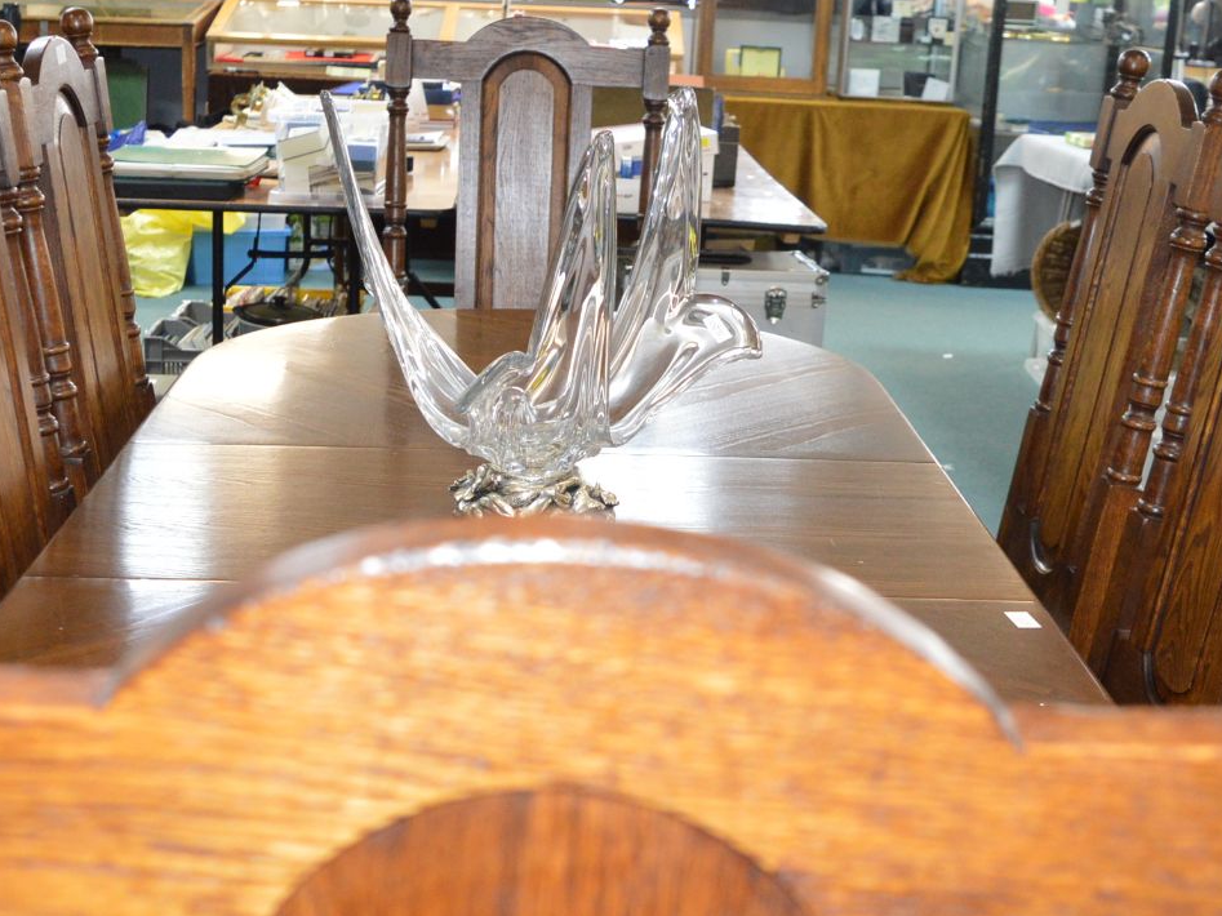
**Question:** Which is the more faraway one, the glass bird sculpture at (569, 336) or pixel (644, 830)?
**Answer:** the glass bird sculpture at (569, 336)

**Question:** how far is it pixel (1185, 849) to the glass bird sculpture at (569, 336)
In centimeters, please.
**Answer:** roughly 117.0 centimeters

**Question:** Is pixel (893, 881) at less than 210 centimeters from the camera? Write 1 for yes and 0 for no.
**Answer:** 1

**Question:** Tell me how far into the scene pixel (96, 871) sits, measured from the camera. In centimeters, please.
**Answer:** roughly 99.9 centimeters

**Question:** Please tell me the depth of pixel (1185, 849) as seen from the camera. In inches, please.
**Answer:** roughly 39.6 inches

